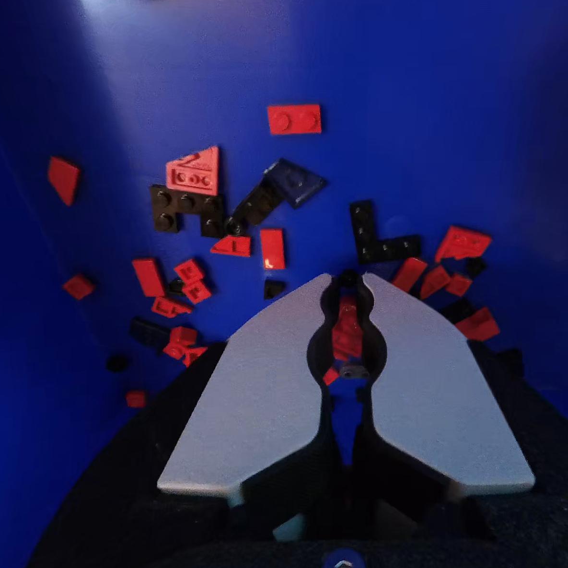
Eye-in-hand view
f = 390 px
Looking at the blue bin at (x=508, y=69) and the spot at (x=19, y=258), what sits nearer the lens is the blue bin at (x=508, y=69).
The estimated depth of the black L-shaped plate at (x=367, y=249) from the camera is 14.3cm.
The camera sees the spot at (x=117, y=97) at a depth of 13.2cm.
When the spot at (x=303, y=143) and the spot at (x=135, y=438) are compared by distance to the camera, the closer is the spot at (x=135, y=438).
As for the spot at (x=4, y=451) and the spot at (x=463, y=405), the farther away is the spot at (x=4, y=451).
The depth of the spot at (x=479, y=154) is 12.4cm.
